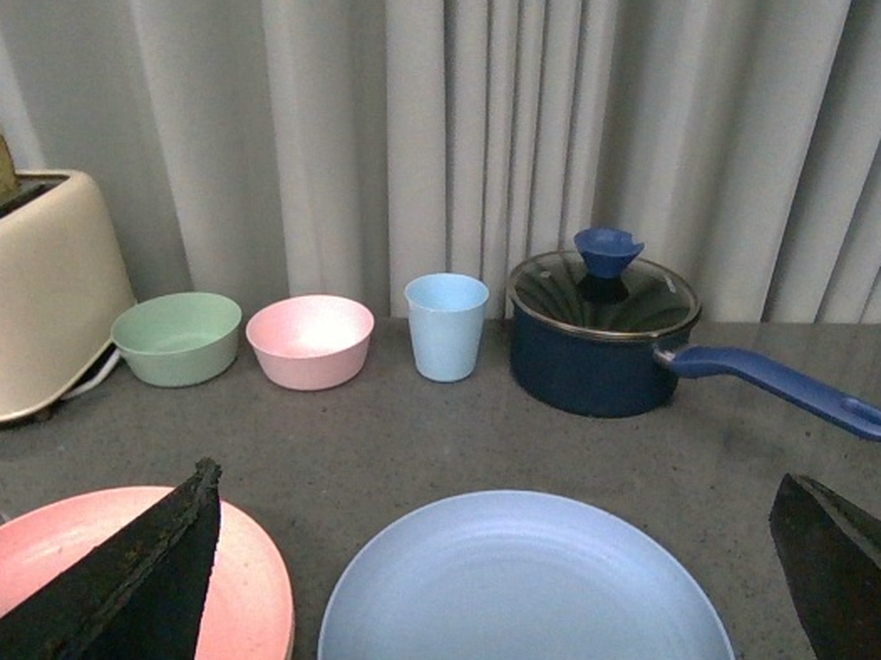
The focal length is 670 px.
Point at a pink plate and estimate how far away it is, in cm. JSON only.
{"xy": [247, 627], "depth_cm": 37.2}
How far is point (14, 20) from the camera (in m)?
0.577
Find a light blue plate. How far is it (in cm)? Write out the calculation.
Position in the image: (499, 612)
Edge pixels: (325, 613), (716, 613)
Span in the image = 716 - 325 = 391 px
Physical span ≈ 22.0 cm
Depth = focal length · physical span / span in the image = 670 · 22.0 / 391 = 37.7 cm
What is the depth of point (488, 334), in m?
0.691
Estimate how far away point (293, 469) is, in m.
0.511
